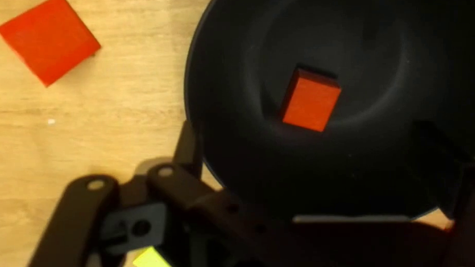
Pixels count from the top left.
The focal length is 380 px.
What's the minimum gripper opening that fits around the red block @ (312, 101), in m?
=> 0.032 metres.
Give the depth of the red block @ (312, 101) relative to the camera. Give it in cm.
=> 23.8 centimetres.
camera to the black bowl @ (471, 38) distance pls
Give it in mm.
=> 211 millimetres.
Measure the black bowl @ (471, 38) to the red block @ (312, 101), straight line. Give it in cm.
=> 9.4 centimetres.
